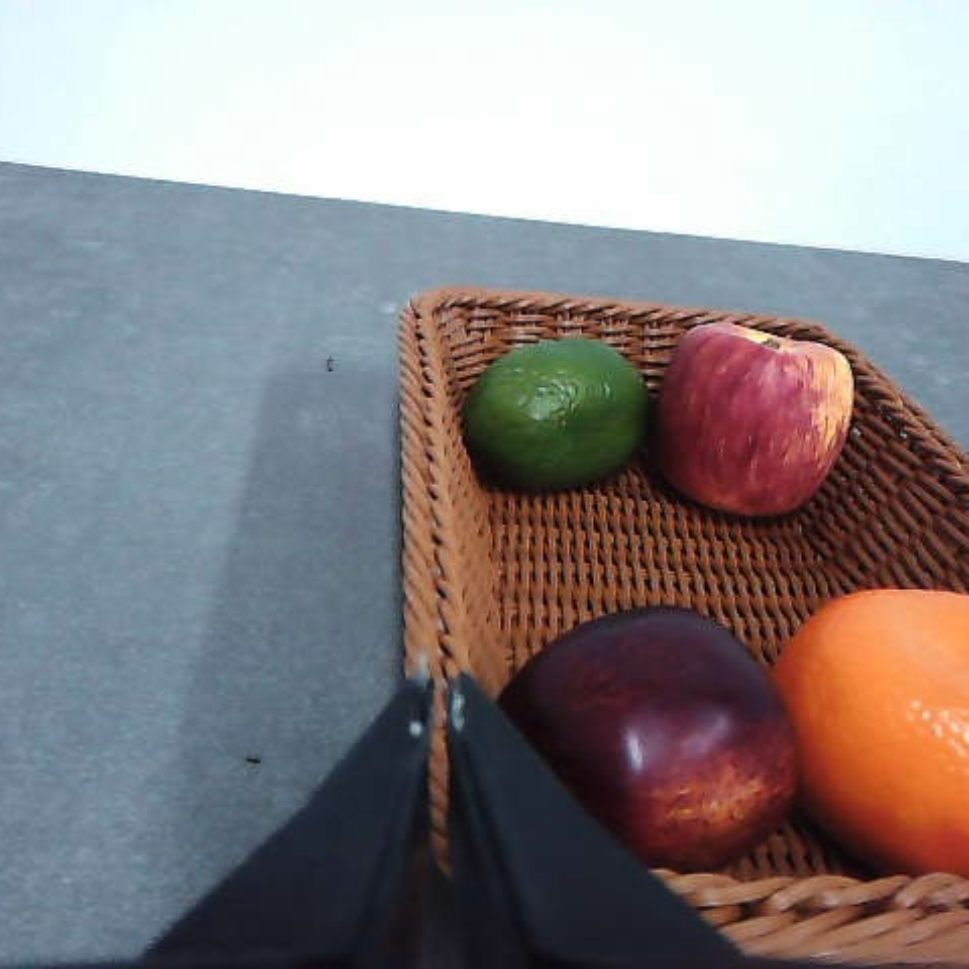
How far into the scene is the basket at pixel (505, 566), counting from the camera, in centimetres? It's about 32.4 centimetres away.
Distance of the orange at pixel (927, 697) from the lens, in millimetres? It's roughly 209 millimetres from the lens.
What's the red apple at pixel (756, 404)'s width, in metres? Approximately 0.067 metres.
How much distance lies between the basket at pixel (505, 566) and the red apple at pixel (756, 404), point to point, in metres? About 0.106 metres, straight-line.
